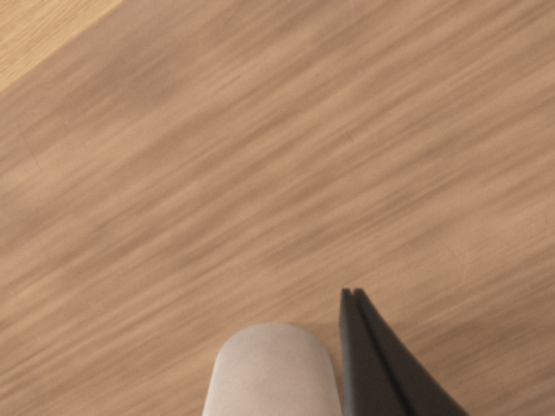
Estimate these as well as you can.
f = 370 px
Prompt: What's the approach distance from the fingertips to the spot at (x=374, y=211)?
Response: 10.8 centimetres.

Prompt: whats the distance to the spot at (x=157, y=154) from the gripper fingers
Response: 13.8 centimetres.

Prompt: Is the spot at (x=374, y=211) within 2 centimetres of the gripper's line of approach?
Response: No.

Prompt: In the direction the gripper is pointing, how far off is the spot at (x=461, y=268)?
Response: 10.6 centimetres.

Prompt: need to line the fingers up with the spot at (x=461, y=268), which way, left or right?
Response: Right.

